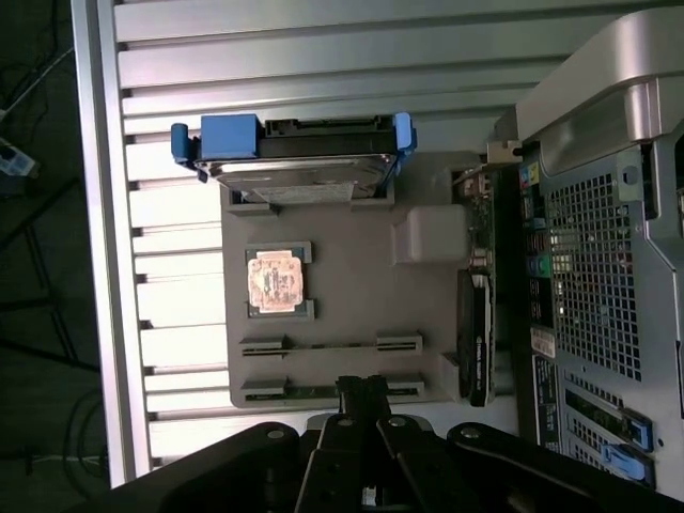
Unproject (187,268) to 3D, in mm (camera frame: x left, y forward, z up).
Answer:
(130, 357, -6)

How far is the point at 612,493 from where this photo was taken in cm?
7.7

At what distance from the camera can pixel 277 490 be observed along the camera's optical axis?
9.6 cm

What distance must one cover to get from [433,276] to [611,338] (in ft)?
0.452

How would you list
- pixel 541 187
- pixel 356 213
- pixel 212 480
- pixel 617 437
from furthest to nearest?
1. pixel 356 213
2. pixel 541 187
3. pixel 617 437
4. pixel 212 480

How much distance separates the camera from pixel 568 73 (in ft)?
0.755

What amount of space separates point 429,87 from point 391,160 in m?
0.178

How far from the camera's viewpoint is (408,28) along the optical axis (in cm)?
35.3

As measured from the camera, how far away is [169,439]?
14.16 inches

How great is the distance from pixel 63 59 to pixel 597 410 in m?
1.450

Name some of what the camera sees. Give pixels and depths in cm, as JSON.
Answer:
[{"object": "ram", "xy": [289, 392], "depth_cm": 33.7}, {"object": "processor", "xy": [276, 280], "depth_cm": 33.4}, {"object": "drive", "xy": [295, 172], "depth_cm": 21.6}]

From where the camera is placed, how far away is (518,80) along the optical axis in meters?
0.352

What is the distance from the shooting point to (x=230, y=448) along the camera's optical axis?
9.4cm

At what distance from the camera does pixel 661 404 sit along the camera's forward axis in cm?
20.1

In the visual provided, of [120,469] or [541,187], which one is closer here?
[541,187]

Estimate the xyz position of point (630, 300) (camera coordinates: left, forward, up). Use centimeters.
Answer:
(-15.1, 21.7, -2.0)

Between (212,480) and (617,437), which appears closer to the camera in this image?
(212,480)

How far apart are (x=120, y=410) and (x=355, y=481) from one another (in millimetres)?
351
